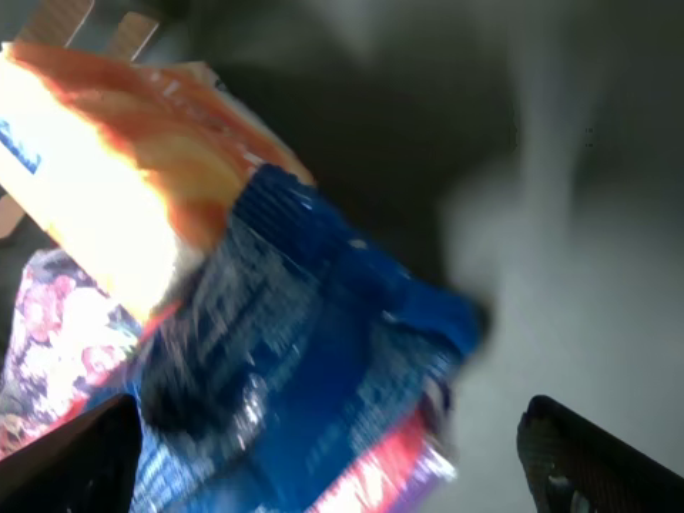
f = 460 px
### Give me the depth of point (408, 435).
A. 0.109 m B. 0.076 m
A

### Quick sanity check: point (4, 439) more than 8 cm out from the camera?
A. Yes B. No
A

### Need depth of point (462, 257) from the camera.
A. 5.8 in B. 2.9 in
A

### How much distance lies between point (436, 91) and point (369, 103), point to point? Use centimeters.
2.0 cm.

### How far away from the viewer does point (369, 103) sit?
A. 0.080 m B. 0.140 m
B

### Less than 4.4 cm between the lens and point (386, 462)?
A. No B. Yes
A

